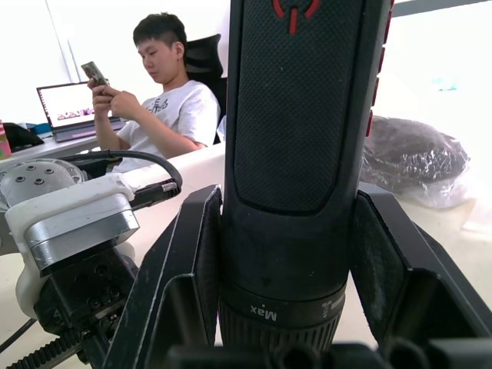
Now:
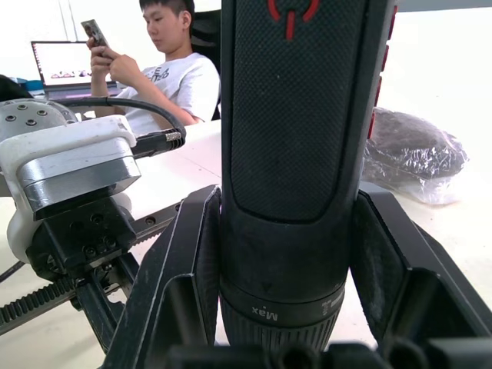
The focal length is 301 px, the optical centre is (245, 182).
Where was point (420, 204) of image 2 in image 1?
[426, 209]
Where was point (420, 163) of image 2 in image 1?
[420, 168]
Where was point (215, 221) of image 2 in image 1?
on the gripper
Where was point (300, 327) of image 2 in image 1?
on the gripper
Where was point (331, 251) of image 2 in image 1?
on the gripper
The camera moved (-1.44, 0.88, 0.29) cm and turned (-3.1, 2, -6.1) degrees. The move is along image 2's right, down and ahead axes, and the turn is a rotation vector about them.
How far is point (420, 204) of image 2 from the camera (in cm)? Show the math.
Same point in image 1: (426, 209)
Lens distortion: small
Corrected for the turn = (426, 209) rotated by (3.1, -2, 6.1) degrees = (408, 210)
Parallax in x = 408 − 420 = -12 px
Pixels from centre = 408 − 245 = 163 px
Depth = (focal length × move right − pixels from centre × move ahead) / parallax = (301 × (-1.44) − 163 × 0.29) / (-12) = (-433.44 − 47.27) / (-12) = -480.71 / (-12) = 40.1 cm
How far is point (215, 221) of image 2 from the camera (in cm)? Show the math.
Same point in image 1: it moves with the camera, so can't triangulate
Estimated depth ≈ 8.3 cm
